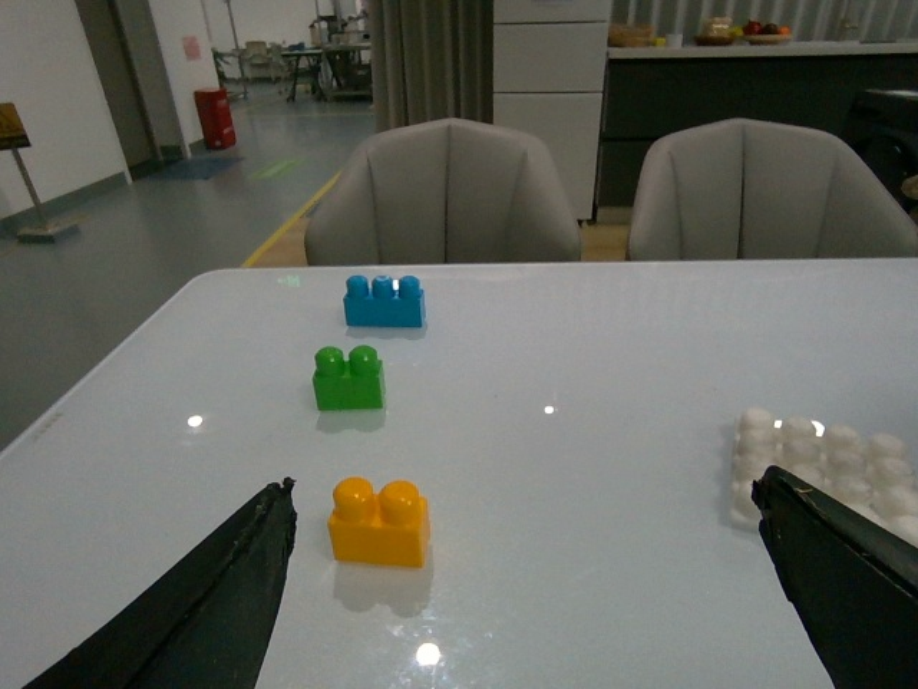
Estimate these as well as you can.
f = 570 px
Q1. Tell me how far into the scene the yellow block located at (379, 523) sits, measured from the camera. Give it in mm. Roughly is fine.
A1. 377 mm

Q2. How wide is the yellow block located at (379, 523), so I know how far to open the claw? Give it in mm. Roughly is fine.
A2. 67 mm

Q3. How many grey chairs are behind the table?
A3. Two

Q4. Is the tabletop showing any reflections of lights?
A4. Yes, small bright spots

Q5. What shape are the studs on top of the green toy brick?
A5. Round knobs

